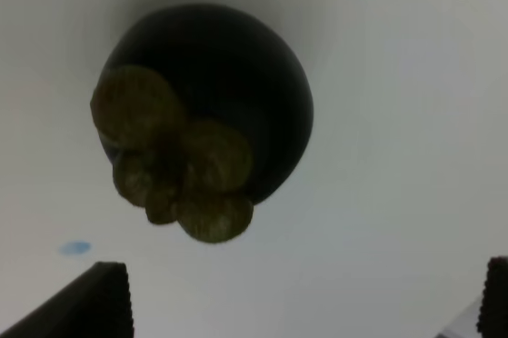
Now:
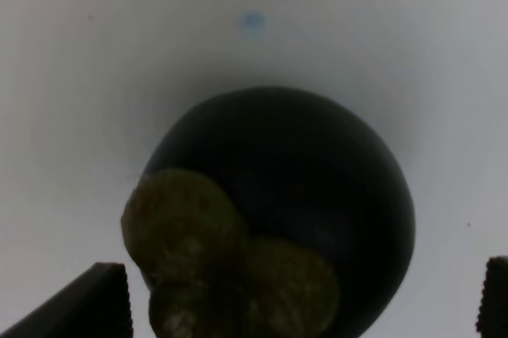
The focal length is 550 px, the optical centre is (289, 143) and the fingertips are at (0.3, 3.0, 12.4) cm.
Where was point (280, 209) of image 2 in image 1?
[213, 99]
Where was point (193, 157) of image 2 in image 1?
[143, 57]
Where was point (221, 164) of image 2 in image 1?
[168, 64]
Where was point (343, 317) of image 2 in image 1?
[258, 178]
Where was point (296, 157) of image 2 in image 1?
[225, 61]
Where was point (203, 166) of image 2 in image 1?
[154, 64]
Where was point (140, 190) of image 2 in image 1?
[105, 80]
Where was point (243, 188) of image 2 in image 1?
[185, 82]
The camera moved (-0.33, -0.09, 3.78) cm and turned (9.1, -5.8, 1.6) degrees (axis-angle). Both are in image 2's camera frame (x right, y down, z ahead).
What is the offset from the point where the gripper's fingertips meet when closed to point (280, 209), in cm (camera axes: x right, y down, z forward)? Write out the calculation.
Match in image 1: (213, 99)
Lens distortion: small
With the camera's turn undone = (213, 99) rotated by (-9.1, 5.8, -1.6) degrees = (269, 188)
Shift in y = 188 − 209 = -21 px
Pixels from centre = 188 − 143 = 45 px
Depth = (focal length × move down − pixels from centre × move ahead) ÷ shift = (550 × (-0.09) − 45 × 3.78) ÷ (-21) = (-49.5 − 170.1) ÷ (-21) = -219.6 ÷ (-21) = 10.5 cm
Right of the camera = (x − centre x) × depth ÷ focal length = (280 − 289) × 10.5 ÷ 550 = -0.2 cm
Down from the camera = (y − centre y) × depth ÷ focal length = (209 − 143) × 10.5 ÷ 550 = 1.3 cm
From the fingertips = (right, down, depth) − fingertips = (-0.2, 1.3, 10.5) − (0.3, 3.0, 12.4) = (-0.5, -1.7, -1.9) cm
Between the fingers? no
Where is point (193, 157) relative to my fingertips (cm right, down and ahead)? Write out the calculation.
Match in image 1: (143, 57)
Lens distortion: small, but the shift is too small to rely on once the turn is undone
Estimated depth ≈ 11.1 cm
Right of the camera = (x − centre x) × depth ÷ focal length = (193 − 289) × 11.1 ÷ 550 = -1.9 cm
Down from the camera = (y − centre y) × depth ÷ focal length = (157 − 143) × 11.1 ÷ 550 = 0.3 cm
From the fingertips = (right, down, depth) − fingertips = (-1.9, 0.3, 11.1) − (0.3, 3.0, 12.4) = (-2.2, -2.7, -1.3) cm
Between the fingers? no
